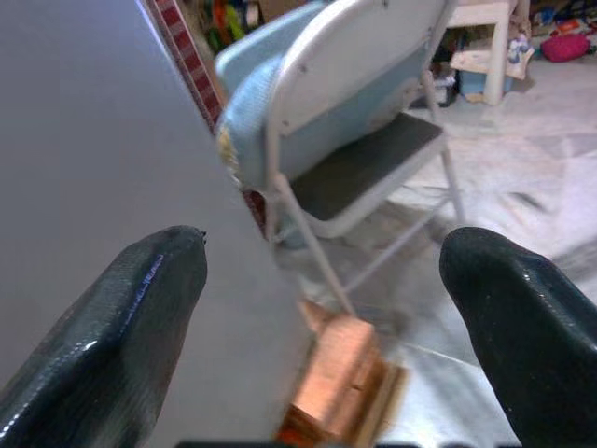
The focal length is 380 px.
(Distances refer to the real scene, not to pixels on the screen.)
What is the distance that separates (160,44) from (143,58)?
1.09 inches

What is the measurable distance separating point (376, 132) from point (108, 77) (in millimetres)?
630

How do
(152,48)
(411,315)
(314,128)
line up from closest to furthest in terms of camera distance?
1. (152,48)
2. (314,128)
3. (411,315)

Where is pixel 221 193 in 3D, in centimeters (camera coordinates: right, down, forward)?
(-10.0, -3.8, 46.9)

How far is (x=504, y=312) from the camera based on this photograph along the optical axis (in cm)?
7.5

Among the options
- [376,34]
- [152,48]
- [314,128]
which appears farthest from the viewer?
[314,128]

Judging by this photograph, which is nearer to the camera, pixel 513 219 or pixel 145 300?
pixel 145 300

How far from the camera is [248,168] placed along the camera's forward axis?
0.635 metres

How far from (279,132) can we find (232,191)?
0.496 ft

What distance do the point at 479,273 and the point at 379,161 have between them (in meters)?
0.735

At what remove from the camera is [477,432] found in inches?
29.18

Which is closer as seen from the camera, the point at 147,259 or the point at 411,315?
the point at 147,259

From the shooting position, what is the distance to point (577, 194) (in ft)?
3.509

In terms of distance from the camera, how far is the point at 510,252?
8.3cm

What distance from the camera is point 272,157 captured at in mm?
620

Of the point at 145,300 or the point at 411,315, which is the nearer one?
the point at 145,300

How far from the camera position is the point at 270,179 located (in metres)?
0.671

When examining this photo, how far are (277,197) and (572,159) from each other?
100.2cm

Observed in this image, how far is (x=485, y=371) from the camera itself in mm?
83

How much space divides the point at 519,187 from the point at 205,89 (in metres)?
0.941

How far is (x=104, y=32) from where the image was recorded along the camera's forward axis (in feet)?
1.053

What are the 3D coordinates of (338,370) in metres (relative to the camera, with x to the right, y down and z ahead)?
(0.066, 0.270, 0.708)

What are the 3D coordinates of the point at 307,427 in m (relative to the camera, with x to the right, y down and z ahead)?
(0.009, 0.396, 0.743)
